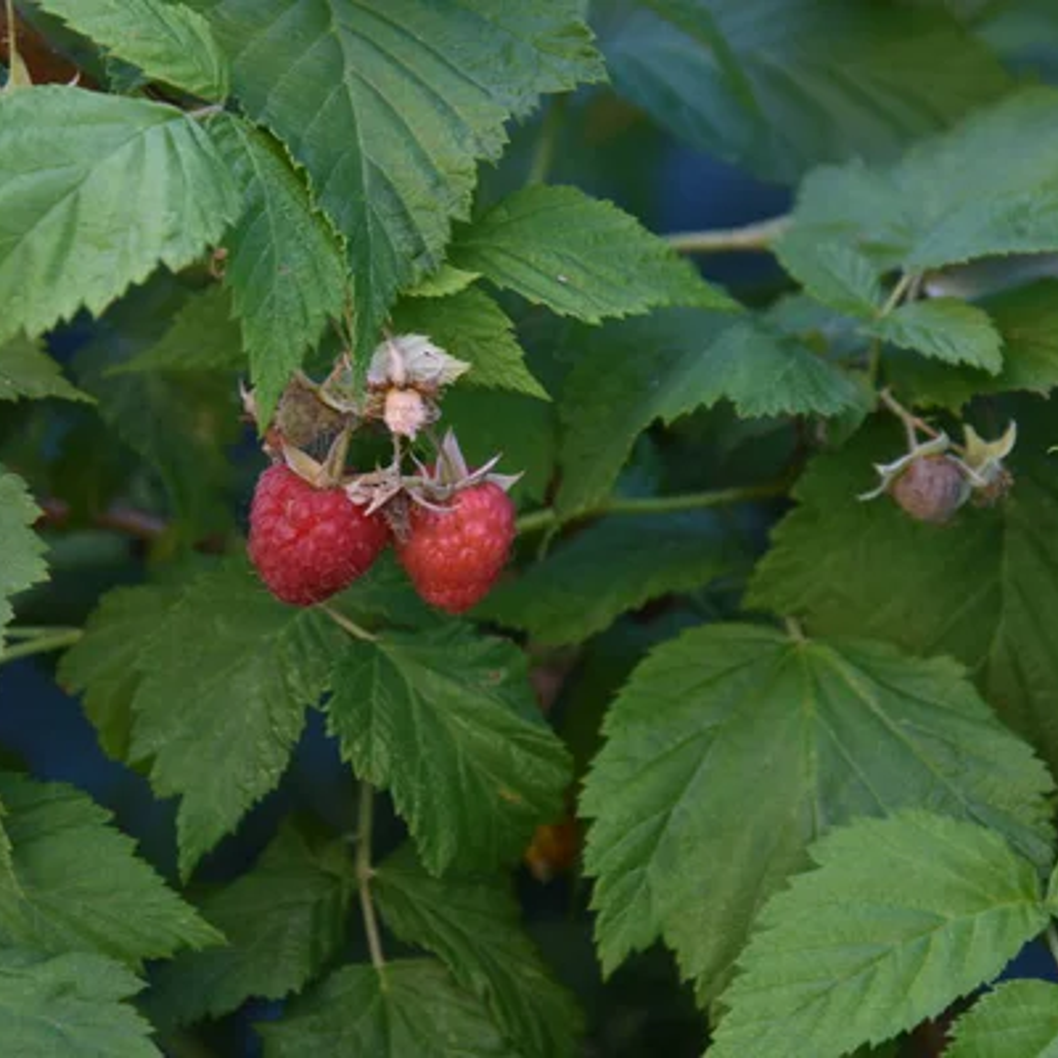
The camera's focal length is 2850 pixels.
**Which is closer to the camera if you compare the thin stem at (657, 503) and the dried sepal at (413, 363)?
a) the dried sepal
b) the thin stem**
a

**The dried sepal at (413, 363) is how far from the thin stem at (657, 503)?
a) 21.4 centimetres
b) 10.0 centimetres**
b

**Estimate the camera's range to the ripe red raspberry at (308, 538).
a) 69.9 centimetres
b) 37.4 centimetres**
b

